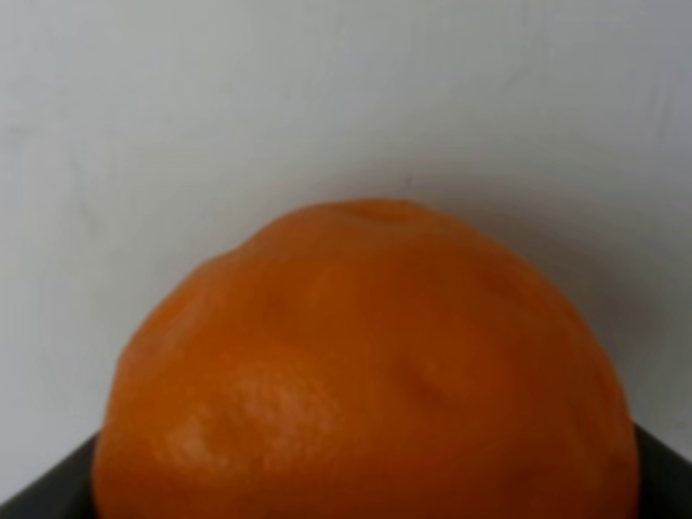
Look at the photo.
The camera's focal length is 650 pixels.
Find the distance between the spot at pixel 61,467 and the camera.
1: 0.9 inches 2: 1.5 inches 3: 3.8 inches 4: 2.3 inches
3: 3.8 inches
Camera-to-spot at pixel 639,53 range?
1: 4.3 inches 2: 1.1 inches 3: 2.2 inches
1: 4.3 inches
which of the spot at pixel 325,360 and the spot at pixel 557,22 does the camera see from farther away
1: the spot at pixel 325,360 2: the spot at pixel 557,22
2: the spot at pixel 557,22
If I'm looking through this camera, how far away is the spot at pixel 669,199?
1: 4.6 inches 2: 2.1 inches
1: 4.6 inches
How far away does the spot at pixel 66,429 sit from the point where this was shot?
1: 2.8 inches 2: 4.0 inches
2: 4.0 inches
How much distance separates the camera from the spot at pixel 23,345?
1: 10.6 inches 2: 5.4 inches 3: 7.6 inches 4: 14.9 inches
2: 5.4 inches
